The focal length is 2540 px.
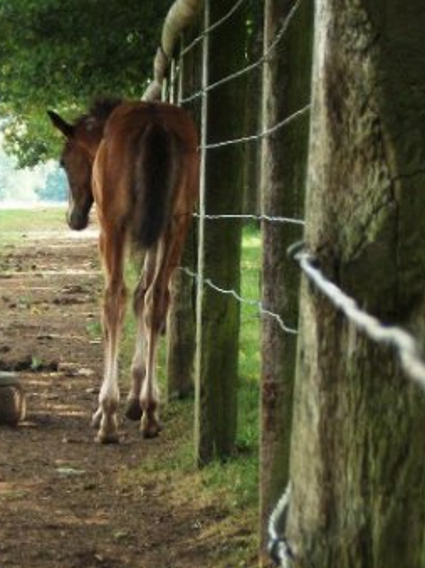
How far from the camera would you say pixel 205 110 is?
13783mm

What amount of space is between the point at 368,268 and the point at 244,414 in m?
10.6

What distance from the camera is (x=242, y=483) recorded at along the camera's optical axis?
1201cm

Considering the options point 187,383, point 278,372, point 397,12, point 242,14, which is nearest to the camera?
point 397,12

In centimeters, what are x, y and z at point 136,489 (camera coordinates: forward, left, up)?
(1320, 39, -107)

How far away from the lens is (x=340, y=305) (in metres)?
3.70

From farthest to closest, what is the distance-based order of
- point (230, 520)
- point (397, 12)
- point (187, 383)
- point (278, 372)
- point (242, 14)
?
point (187, 383) > point (242, 14) > point (230, 520) > point (278, 372) > point (397, 12)

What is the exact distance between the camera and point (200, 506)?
12.0 metres

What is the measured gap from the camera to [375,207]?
4.07 metres

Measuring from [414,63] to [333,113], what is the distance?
220 millimetres

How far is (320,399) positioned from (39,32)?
114 ft

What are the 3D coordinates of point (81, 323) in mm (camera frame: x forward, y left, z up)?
(26774, 1383, -417)

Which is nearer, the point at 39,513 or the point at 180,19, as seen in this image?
the point at 39,513

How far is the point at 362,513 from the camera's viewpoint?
13.0 ft

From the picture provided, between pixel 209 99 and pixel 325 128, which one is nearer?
pixel 325 128

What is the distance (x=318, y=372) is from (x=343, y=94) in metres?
0.46

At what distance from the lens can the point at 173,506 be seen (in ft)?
40.4

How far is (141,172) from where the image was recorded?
50.3 ft

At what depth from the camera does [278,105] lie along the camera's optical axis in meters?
9.81

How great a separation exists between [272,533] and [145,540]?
685 cm

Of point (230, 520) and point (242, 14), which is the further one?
point (242, 14)

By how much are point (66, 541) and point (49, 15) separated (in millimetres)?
27332

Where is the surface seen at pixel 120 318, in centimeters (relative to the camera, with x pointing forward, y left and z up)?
(1611, 59, -22)
